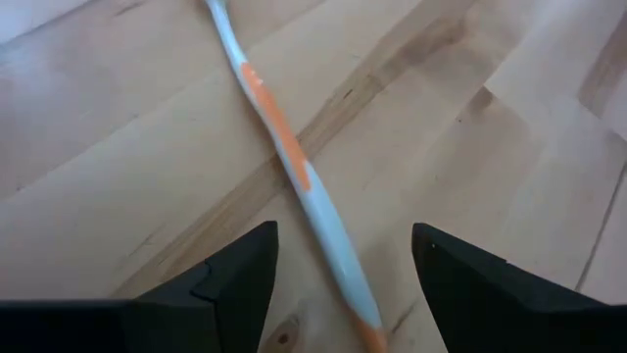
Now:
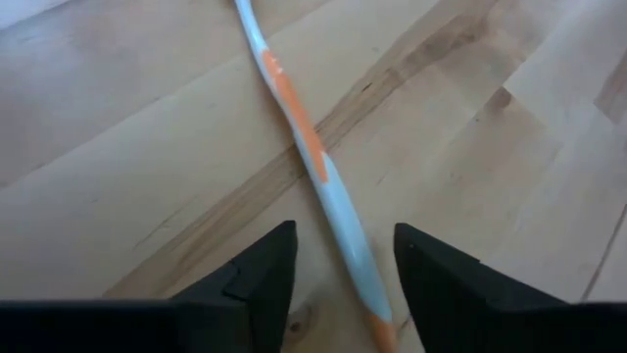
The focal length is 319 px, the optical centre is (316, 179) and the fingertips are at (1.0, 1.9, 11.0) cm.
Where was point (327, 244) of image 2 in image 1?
[313, 252]
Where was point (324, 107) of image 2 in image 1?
[306, 115]
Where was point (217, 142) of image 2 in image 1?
[199, 158]
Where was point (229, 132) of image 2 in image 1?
[212, 147]
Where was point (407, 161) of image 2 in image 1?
[391, 165]
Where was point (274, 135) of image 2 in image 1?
[257, 146]
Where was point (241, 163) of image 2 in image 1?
[224, 176]
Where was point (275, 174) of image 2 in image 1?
[258, 184]
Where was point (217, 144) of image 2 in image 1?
[199, 160]
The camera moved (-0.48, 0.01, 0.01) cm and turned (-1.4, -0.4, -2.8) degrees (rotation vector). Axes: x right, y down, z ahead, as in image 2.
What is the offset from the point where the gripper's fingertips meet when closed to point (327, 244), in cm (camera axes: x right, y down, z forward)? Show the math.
Same point in image 1: (313, 252)
Lens distortion: small
Corrected for the turn = (313, 252) rotated by (1.4, 0.4, 2.8) degrees = (312, 244)
Disparity in x = 312 - 327 = -15 px
Pixels from centre = 312 - 316 = -4 px
Depth = (focal length * move right - pixels from centre * move ahead) / disparity = (319 * (-0.48) - (-4) * 0.01) / (-15) = (-153.12 - (-0.04)) / (-15) = -153.08 / (-15) = 10.2 cm
Right of the camera = (x - centre x) * depth / focal length = (327 - 316) * 10.2 / 319 = 0.4 cm
Down from the camera = (y - centre y) * depth / focal length = (244 - 179) * 10.2 / 319 = 2.1 cm
From the fingertips = (right, down, depth) - fingertips = (0.4, 2.1, 10.2) - (1.0, 1.9, 11.0) = (-0.6, 0.2, -0.8) cm
Between the fingers? yes
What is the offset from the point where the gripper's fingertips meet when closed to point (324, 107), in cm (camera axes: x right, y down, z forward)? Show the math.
Same point in image 1: (306, 115)
Lens distortion: small, but there's too little parallax to triangulate reliably
Depth: about 11.7 cm
Right of the camera = (x - centre x) * depth / focal length = (324 - 316) * 11.7 / 319 = 0.3 cm
Down from the camera = (y - centre y) * depth / focal length = (107 - 179) * 11.7 / 319 = -2.6 cm
From the fingertips = (right, down, depth) - fingertips = (0.3, -2.6, 11.7) - (1.0, 1.9, 11.0) = (-0.7, -4.5, 0.7) cm
Between the fingers? no
